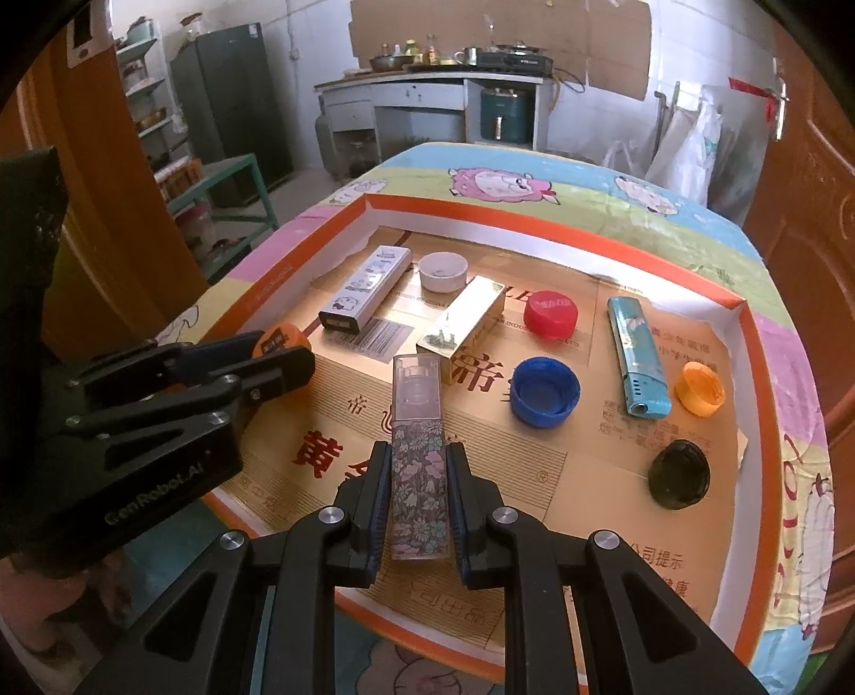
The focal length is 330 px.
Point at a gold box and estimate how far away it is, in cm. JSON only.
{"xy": [463, 323], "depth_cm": 15.1}
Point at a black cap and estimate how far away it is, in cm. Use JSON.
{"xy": [680, 473], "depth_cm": 10.2}
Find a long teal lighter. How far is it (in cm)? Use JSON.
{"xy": [637, 357], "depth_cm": 13.9}
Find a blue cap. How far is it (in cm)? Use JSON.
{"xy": [544, 392], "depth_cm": 13.7}
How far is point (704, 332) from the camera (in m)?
0.158
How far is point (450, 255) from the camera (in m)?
0.203
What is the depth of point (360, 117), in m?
1.378
